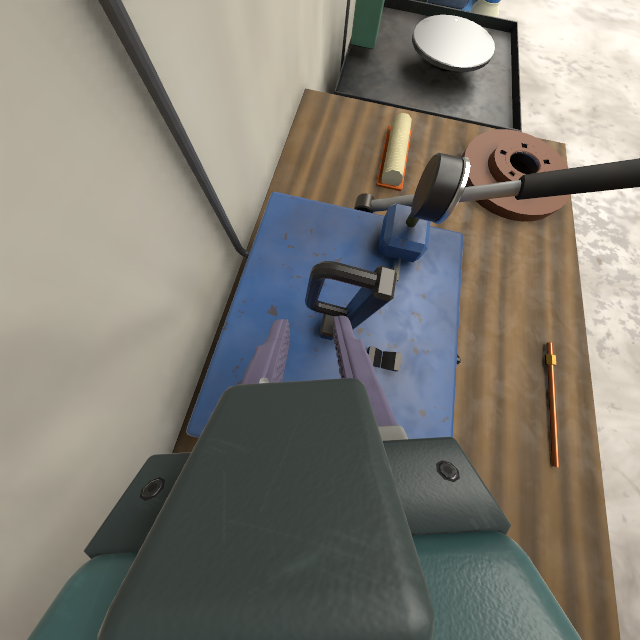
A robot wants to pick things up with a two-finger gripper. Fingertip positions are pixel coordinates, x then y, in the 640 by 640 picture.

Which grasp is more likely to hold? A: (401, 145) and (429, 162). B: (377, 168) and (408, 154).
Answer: B

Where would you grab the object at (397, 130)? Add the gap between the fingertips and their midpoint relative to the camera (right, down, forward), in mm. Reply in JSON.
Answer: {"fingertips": [[381, 148], [408, 162]], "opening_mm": 69, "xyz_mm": [167, -367, 504]}

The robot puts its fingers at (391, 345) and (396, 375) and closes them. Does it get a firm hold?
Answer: Yes

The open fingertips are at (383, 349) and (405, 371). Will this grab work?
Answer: No

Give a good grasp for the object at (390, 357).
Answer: [[389, 382], [395, 341]]

